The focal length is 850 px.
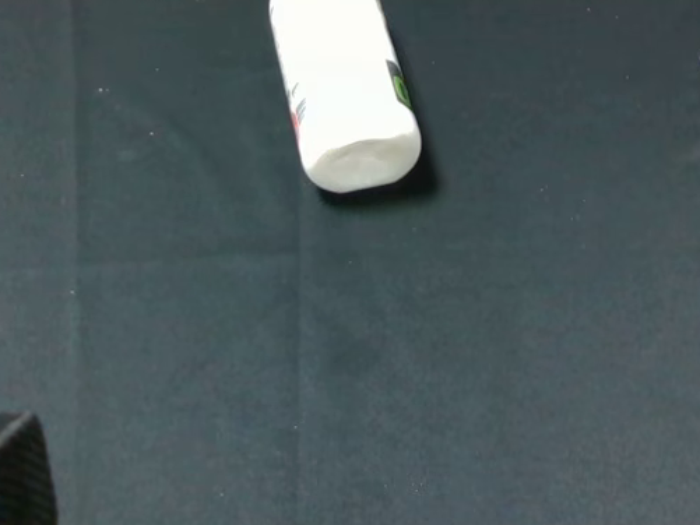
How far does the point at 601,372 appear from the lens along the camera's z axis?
36.8 centimetres

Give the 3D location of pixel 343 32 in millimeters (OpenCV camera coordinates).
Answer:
(-3, -112, 413)

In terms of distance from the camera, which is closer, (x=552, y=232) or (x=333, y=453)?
(x=333, y=453)

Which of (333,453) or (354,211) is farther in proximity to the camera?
(354,211)

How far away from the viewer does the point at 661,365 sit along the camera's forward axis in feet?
1.21

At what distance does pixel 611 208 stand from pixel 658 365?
8.2cm

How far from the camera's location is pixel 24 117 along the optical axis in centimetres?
43.9

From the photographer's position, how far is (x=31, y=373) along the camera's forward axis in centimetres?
37.1

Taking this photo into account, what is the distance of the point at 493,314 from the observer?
38.2 cm

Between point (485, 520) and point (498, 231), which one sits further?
point (498, 231)

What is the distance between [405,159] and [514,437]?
0.14 meters

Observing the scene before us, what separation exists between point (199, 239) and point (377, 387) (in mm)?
112

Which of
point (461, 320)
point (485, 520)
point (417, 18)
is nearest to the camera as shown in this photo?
point (485, 520)

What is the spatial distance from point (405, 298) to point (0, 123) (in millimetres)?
227

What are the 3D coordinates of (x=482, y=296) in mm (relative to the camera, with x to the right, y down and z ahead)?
(61, 16, 387)

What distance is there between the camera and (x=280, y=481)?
0.35m

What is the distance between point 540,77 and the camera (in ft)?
1.48

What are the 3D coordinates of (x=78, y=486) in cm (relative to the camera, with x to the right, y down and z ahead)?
(-10.8, 9.0, 34.7)

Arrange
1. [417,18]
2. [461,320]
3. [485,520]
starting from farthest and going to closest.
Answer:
[417,18]
[461,320]
[485,520]

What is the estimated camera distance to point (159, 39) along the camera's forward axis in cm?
46.5

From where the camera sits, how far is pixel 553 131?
43.3 centimetres

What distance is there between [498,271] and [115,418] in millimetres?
181

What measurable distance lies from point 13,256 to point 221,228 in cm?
9.6
